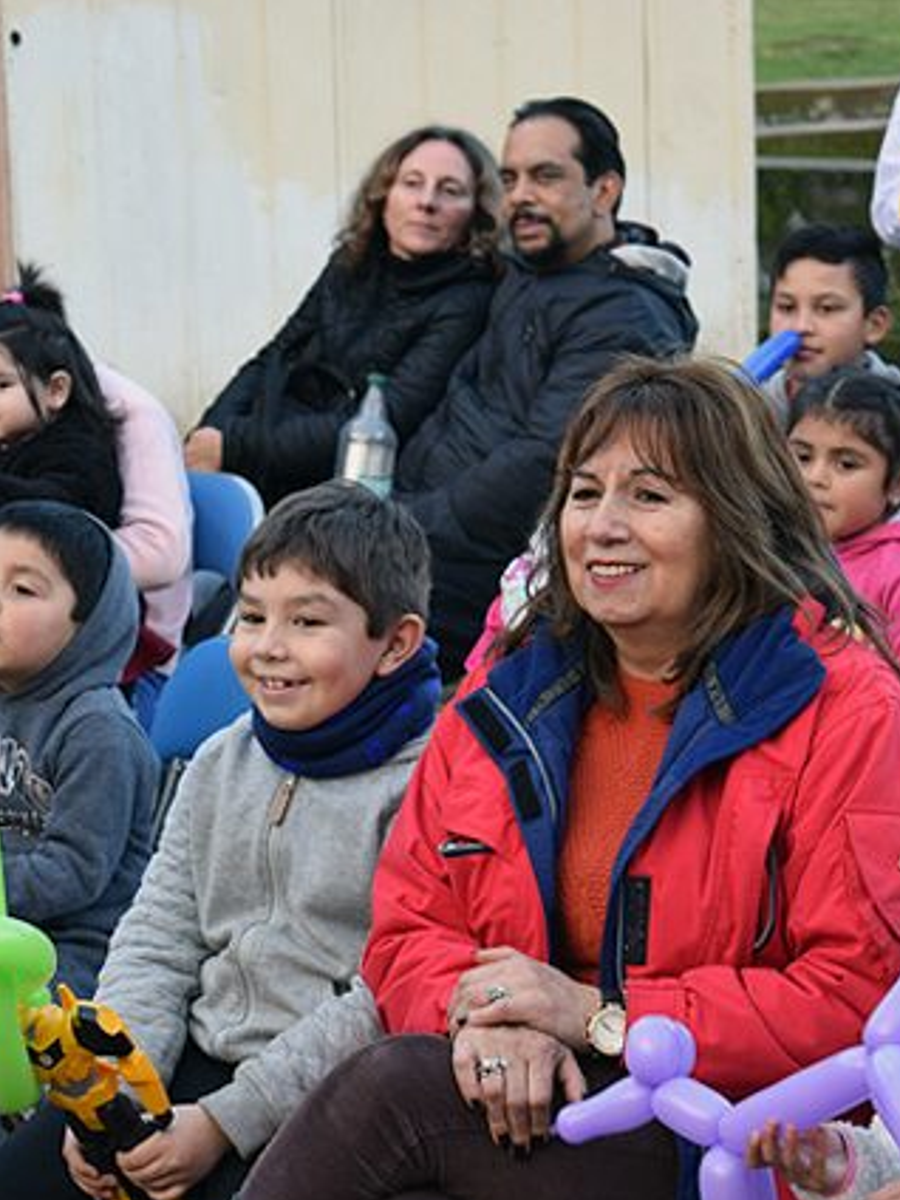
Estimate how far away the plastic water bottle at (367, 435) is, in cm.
580.1
